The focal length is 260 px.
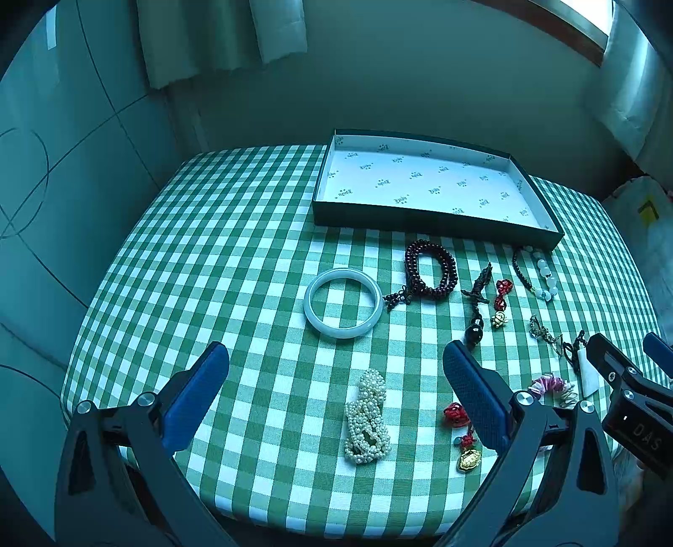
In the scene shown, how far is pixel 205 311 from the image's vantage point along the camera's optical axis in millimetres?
225

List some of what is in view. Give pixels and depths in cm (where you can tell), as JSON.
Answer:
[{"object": "dark red bead bracelet", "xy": [431, 269]}, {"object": "pearl bracelet", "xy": [367, 417]}, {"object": "empty dark box", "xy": [425, 221], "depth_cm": 26.3}, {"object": "white jade bangle", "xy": [343, 303]}]

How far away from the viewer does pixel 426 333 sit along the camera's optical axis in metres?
0.210

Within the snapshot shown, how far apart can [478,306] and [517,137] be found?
61.7cm

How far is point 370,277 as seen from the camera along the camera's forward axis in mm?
232

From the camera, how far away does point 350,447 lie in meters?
0.152

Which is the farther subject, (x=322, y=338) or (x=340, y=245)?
(x=340, y=245)

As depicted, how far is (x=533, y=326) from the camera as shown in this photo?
0.655 feet

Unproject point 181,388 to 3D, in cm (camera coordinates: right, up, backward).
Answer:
(-5.3, -3.9, -6.9)

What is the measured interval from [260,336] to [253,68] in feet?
2.103

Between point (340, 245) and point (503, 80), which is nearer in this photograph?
point (340, 245)

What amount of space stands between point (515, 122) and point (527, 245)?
48.7 centimetres

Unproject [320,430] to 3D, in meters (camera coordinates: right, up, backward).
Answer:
(-0.012, -0.116, -0.164)

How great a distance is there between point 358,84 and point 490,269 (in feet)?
1.751

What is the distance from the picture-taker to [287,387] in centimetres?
18.5

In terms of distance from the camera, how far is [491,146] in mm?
562

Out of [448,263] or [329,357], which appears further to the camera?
[448,263]

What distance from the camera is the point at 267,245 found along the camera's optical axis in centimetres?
27.3
